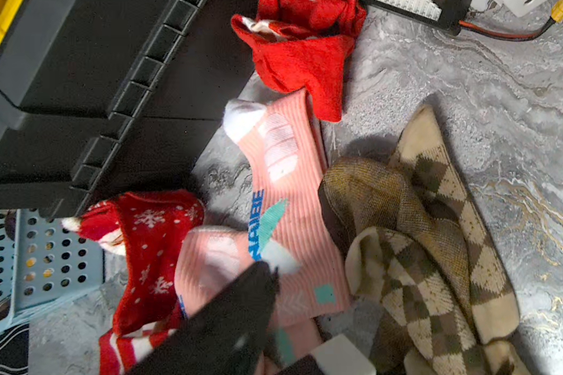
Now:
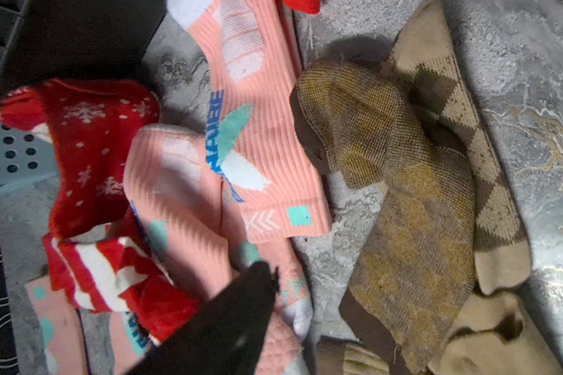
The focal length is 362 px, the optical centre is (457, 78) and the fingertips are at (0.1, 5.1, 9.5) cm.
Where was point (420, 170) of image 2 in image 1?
[423, 238]
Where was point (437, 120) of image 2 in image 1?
[435, 197]
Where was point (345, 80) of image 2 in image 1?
[361, 172]
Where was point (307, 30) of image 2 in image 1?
[331, 135]
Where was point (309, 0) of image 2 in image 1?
[334, 112]
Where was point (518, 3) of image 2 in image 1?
[487, 101]
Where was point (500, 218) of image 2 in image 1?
[490, 274]
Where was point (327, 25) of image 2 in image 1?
[347, 129]
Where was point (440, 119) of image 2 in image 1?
[437, 196]
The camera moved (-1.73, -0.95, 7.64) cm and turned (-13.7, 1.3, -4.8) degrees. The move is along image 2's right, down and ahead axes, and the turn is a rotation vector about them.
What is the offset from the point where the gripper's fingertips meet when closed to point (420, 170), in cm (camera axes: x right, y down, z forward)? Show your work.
In image 1: (423, 238)
Lens distortion: small, but non-square pixels can throw off triangulation
Depth by eye ≈ 20.5 cm
Right of the camera ≈ -2.1 cm
Down from the camera ≈ 4.9 cm
Offset = (right, down, depth) − fingertips = (-2.1, 4.9, 20.5) − (0.1, 5.1, 9.5) = (-2.2, -0.2, 11.0) cm
Between the fingers? no
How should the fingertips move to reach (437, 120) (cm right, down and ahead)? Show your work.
In image 1: (435, 197)
Lens distortion: small, but non-square pixels can throw off triangulation
Depth by eye ≈ 22.7 cm
Right of the camera ≈ -1.2 cm
Down from the camera ≈ 2.4 cm
Offset = (right, down, depth) − fingertips = (-1.2, 2.4, 22.7) − (0.1, 5.1, 9.5) = (-1.3, -2.7, 13.2) cm
Between the fingers? no
